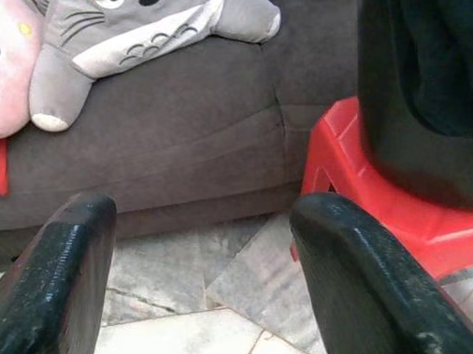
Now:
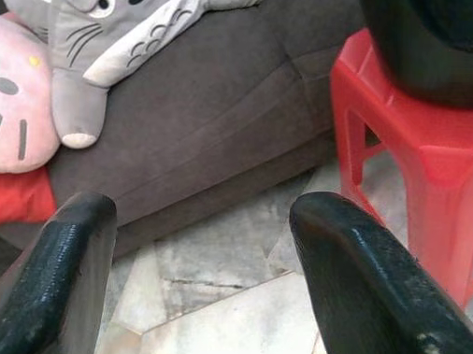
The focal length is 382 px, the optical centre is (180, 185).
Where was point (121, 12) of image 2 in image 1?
[129, 9]
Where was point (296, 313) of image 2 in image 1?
[220, 348]
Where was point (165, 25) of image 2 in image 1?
[168, 35]
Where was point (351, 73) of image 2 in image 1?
[332, 135]
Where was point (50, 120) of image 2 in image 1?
[26, 94]
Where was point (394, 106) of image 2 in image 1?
[364, 179]
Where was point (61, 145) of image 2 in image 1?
[29, 122]
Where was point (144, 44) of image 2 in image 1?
[142, 47]
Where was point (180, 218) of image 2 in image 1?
[131, 227]
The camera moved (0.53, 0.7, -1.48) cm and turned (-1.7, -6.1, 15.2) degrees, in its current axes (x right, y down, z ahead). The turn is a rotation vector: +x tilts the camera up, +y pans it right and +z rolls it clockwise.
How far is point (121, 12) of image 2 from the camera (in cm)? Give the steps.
In image 1: (129, 9)
Lens distortion: small
With the camera's turn undone = (129, 9) rotated by (1.7, 6.1, -15.2) degrees = (123, 12)
Parallax in x = 123 - 121 = 2 px, too small to triangulate
Depth by eye ≈ 63.5 cm
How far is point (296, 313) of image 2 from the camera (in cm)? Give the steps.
In image 1: (220, 348)
Lens distortion: small
With the camera's turn undone = (220, 348) rotated by (1.7, 6.1, -15.2) degrees = (301, 317)
Parallax in x = 301 - 296 = 5 px, too small to triangulate
Depth by eye ≈ 74.4 cm
